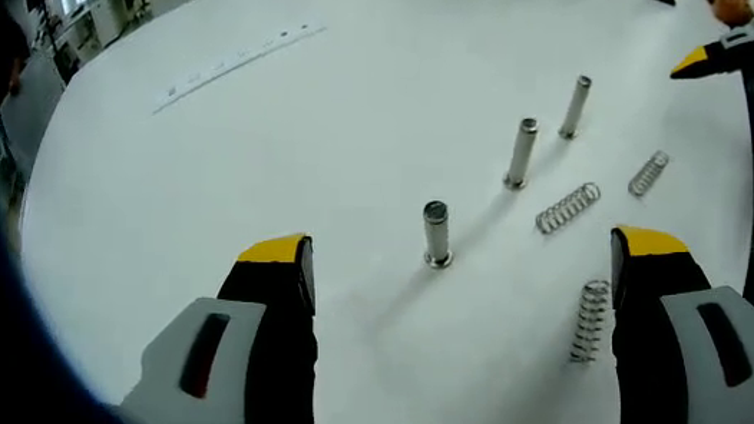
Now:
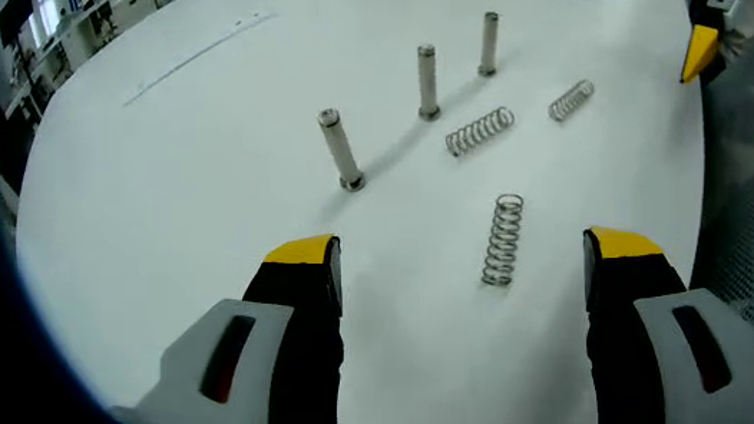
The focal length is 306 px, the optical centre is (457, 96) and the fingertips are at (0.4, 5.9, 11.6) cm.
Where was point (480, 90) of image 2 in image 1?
[563, 155]
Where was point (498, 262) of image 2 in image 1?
[584, 342]
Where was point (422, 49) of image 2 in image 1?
[524, 124]
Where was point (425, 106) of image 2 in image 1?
[512, 175]
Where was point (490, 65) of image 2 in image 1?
[572, 127]
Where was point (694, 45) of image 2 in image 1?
out of view
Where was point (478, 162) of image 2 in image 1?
[564, 240]
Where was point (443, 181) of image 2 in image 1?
[531, 260]
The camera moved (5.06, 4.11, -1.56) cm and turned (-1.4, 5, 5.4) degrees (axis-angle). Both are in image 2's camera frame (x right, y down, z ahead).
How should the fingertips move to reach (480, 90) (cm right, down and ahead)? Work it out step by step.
Same point in image 1: (563, 155)
Lens distortion: too large to triangulate
Estimated depth ≈ 26.3 cm
Right of the camera = (x - centre x) · depth / focal length = (480 - 457) · 26.3 / 306 = 2.0 cm
Down from the camera = (y - centre y) · depth / focal length = (90 - 96) · 26.3 / 306 = -0.5 cm
From the fingertips = (right, down, depth) - fingertips = (2.0, -0.5, 26.3) - (0.4, 5.9, 11.6) = (1.6, -6.4, 14.7) cm
Between the fingers? no
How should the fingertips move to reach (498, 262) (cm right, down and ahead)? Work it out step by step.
Same point in image 1: (584, 342)
Lens distortion: too large to triangulate
Estimated depth ≈ 14.6 cm
Right of the camera ≈ 2.2 cm
Down from the camera ≈ 9.0 cm
From the fingertips = (right, down, depth) - fingertips = (2.2, 9.0, 14.6) - (0.4, 5.9, 11.6) = (1.8, 3.1, 3.0) cm
Between the fingers? no
